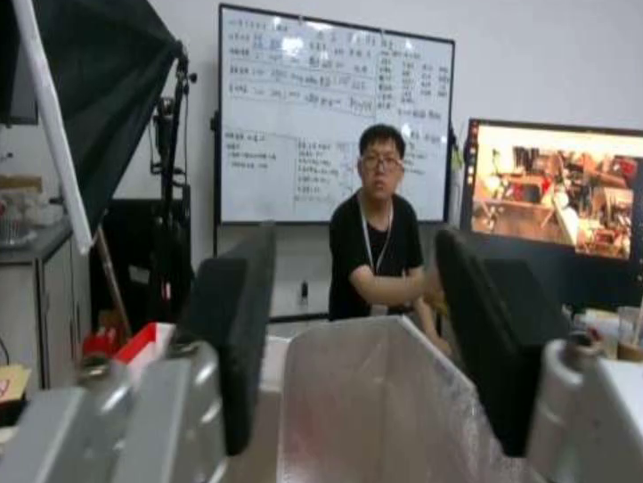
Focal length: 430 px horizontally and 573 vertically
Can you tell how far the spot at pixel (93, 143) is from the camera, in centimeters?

112.8

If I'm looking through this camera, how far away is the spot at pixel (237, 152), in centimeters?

252.7

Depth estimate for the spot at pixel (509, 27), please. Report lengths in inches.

116.7

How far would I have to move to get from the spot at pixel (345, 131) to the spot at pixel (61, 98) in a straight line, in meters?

1.887

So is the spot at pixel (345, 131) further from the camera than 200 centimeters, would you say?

yes

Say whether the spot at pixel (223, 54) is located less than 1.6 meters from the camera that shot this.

no

